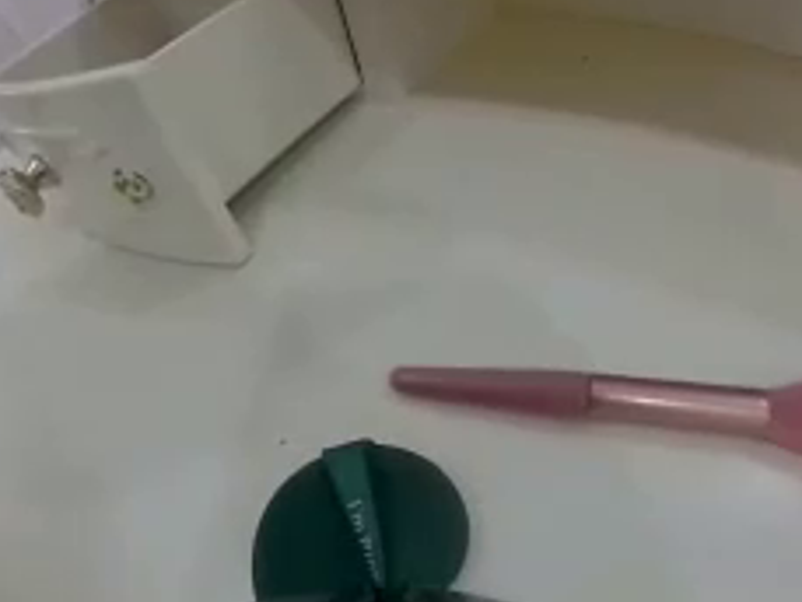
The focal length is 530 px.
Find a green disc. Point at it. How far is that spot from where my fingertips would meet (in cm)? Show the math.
Where the fingertips would meet: pixel (358, 579), depth ≈ 10.7 cm
Green disc: pixel (365, 519), depth ≈ 10.2 cm
Forward = object depth − fingertip depth = 10.2 − 10.7 = -0.5 cm
Right of the fingertips ≈ 0.2 cm
Down from the fingertips ≈ -1.5 cm
Straight-line distance = √(forward² + right² + down²) = √((-0.5)² + 0.2² + (-1.5)²) = 1.6 cm
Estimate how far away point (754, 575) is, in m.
0.094
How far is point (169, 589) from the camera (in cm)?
12.2
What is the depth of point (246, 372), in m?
0.155
